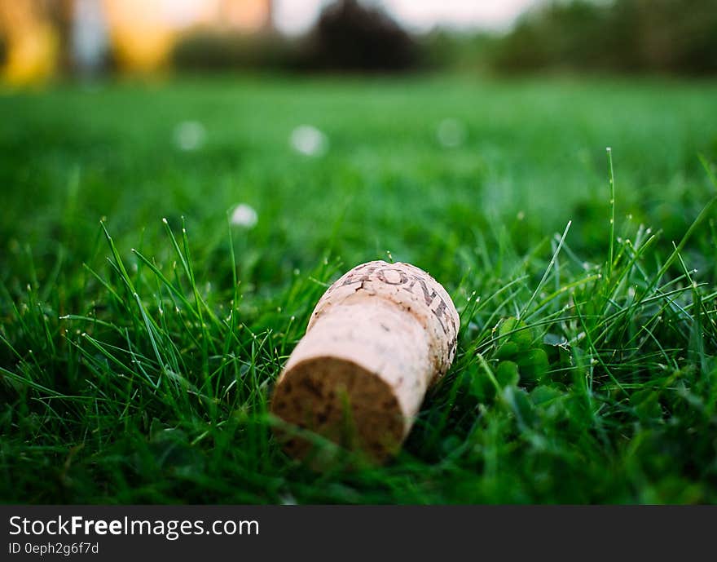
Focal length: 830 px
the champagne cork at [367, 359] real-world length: 4.4 cm.
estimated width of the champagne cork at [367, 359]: 2.7 cm.
